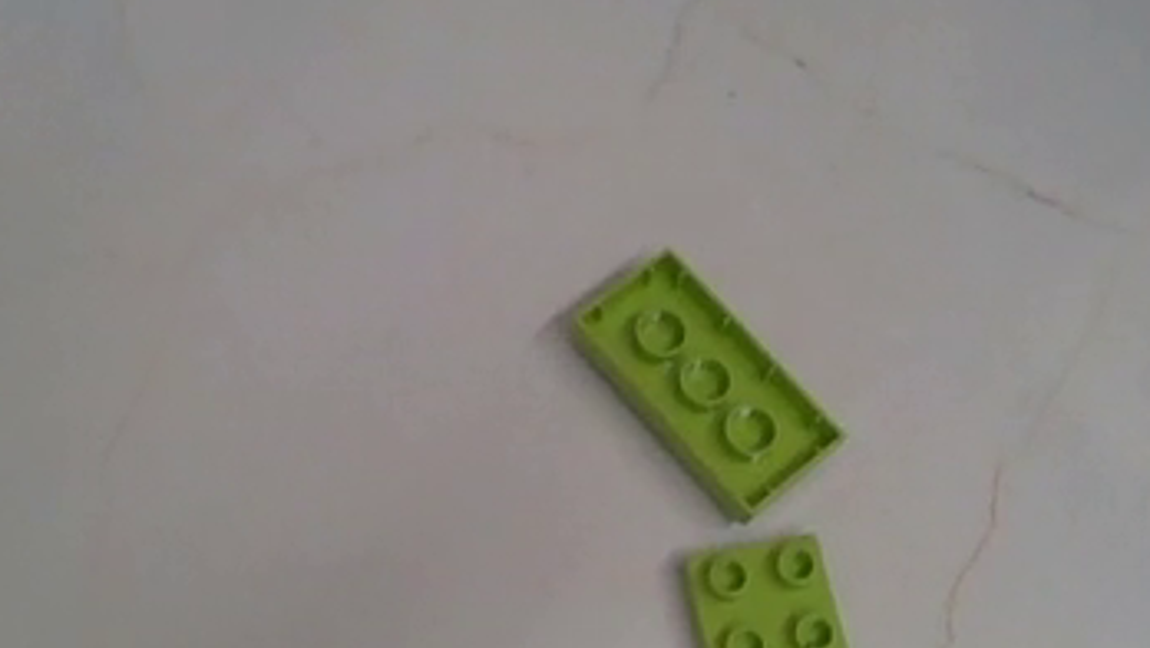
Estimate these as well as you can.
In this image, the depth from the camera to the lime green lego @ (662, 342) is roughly 13 inches.
